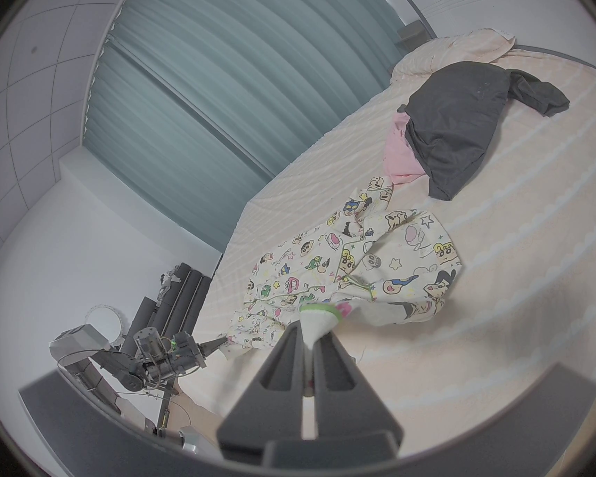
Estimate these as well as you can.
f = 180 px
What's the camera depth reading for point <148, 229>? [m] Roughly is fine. Around 2.0 m
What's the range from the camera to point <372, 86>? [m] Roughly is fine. Around 1.0 m
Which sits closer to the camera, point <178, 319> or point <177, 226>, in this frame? Point <178, 319>
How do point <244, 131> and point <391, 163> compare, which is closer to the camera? Point <391, 163>
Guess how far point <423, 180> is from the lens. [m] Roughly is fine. Around 0.3 m
